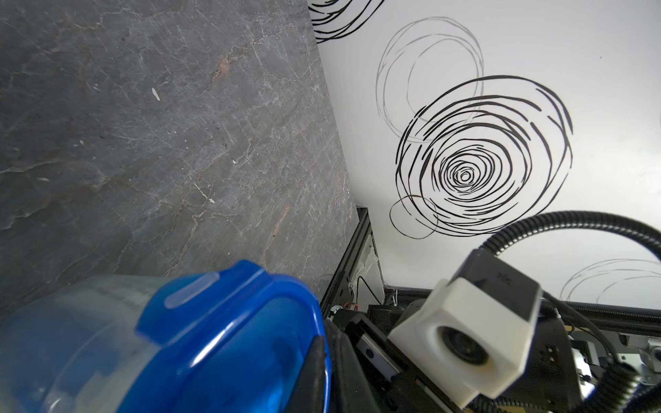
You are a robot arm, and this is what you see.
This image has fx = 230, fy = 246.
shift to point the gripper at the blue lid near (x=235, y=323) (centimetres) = 2.6 left and 3.3 up
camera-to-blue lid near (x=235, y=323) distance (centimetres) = 6.4
